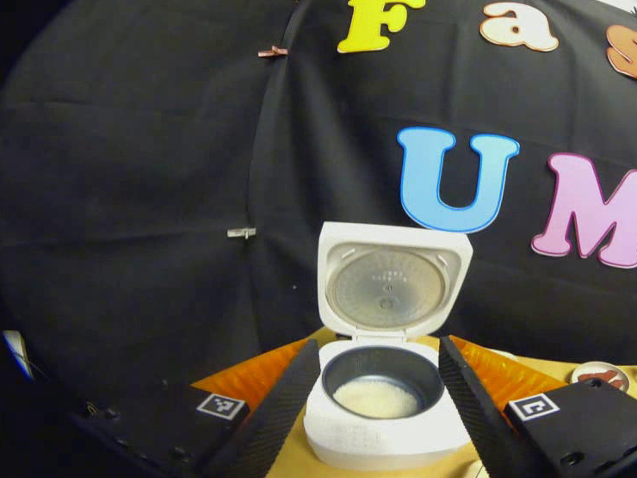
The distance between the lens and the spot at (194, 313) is 866 mm.
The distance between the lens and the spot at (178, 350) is 823 mm.
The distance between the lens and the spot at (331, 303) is 468 mm.
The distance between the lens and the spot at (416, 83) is 626 mm.
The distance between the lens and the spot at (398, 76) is 649 mm.
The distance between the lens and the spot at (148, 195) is 680 mm.
